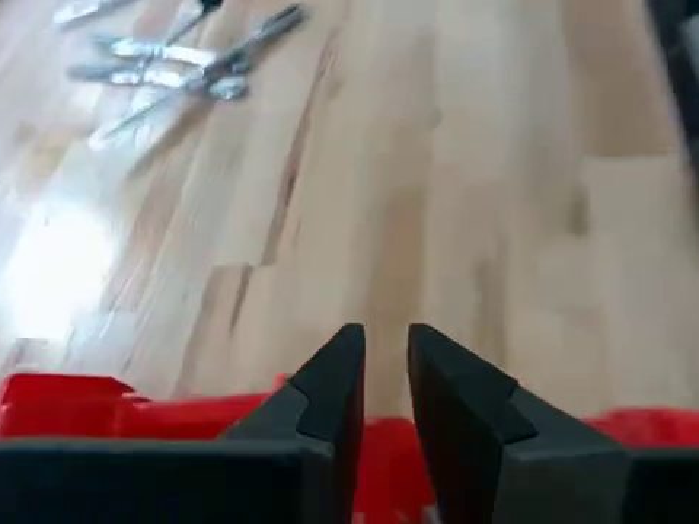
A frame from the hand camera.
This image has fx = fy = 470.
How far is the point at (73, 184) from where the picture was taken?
about 38.1 cm
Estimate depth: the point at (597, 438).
about 6.0 cm
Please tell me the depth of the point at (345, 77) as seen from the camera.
about 37.0 cm
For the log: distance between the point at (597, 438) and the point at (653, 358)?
about 19.2 cm
